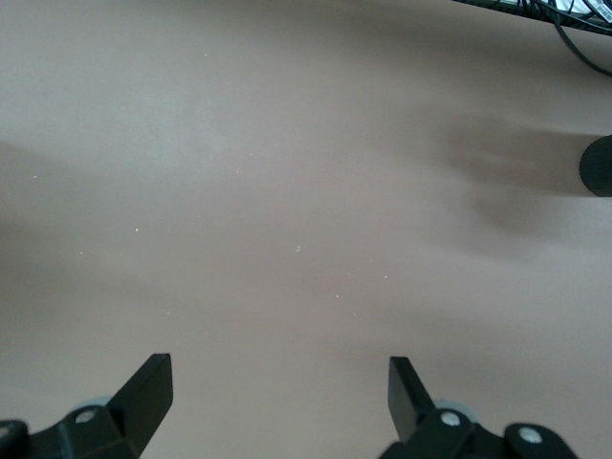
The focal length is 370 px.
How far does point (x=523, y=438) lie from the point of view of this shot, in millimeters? ~95 mm
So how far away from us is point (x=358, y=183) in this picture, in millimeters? ~597 mm
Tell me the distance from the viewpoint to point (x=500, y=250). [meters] ~0.598 m
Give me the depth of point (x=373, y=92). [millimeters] ~587 mm
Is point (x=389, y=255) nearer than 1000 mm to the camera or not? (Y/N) Y
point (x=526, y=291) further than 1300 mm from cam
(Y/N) N
